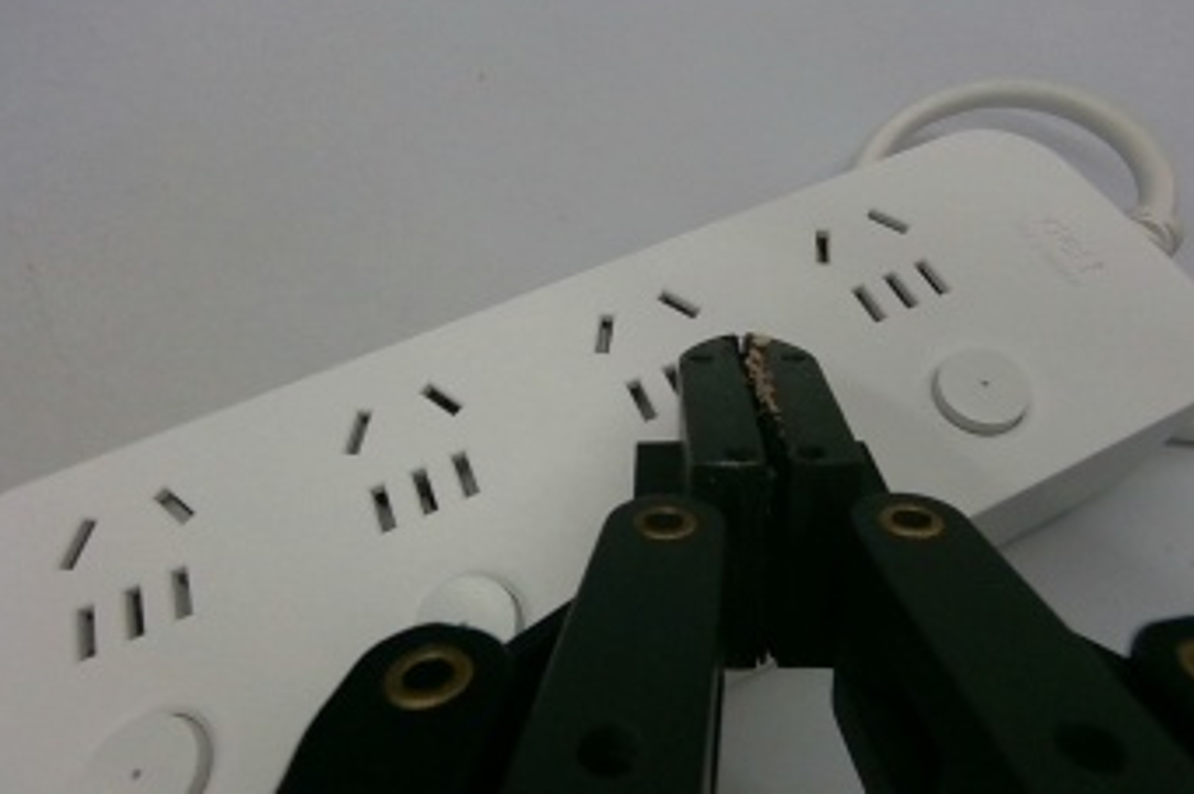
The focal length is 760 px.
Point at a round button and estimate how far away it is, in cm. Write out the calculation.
Position in the image: (982, 386)
Endpoints: (933, 393), (1027, 393)
Apparent size = 1027 - 933 = 94 px
Real size ~ 1.5 cm
Depth = focal length * real size / apparent size = 760 * 1.5 / 94 = 12.1 cm
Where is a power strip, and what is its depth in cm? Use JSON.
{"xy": [376, 463], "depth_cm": 11.5}
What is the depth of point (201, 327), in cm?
17.2
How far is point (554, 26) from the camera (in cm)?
23.9
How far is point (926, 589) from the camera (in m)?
0.06
